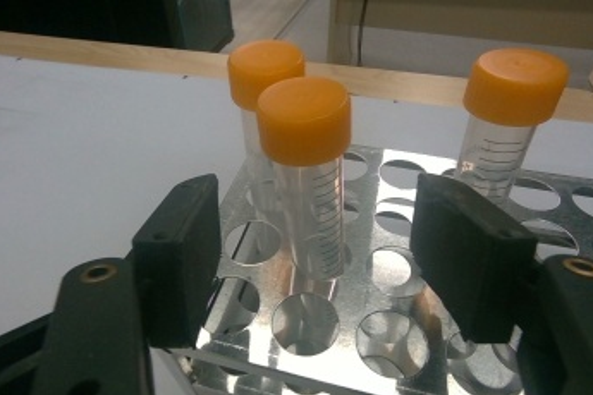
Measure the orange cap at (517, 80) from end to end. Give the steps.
Actual size ≈ 1.9 cm
Opposite edges: (506, 124), (525, 51)
Size in pixels = √((525 - 506)² + (124 - 51)²) = 75 px
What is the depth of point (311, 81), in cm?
8.4
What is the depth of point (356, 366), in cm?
9.4
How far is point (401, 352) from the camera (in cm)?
9.6
